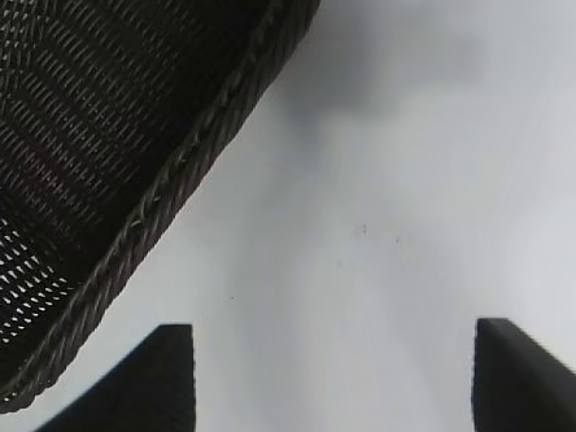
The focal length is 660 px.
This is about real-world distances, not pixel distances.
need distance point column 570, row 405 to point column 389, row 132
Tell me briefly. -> About 23.6 cm.
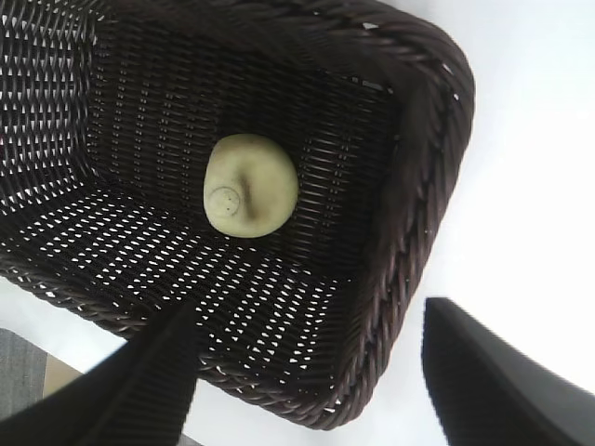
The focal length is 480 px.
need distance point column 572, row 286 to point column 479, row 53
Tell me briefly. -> About 13.3 cm.
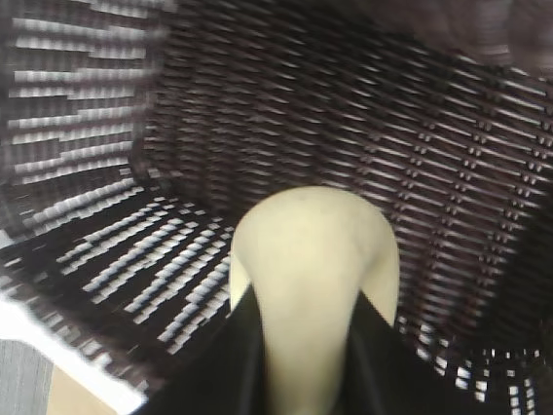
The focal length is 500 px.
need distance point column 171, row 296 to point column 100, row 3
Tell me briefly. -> About 13.8 cm.
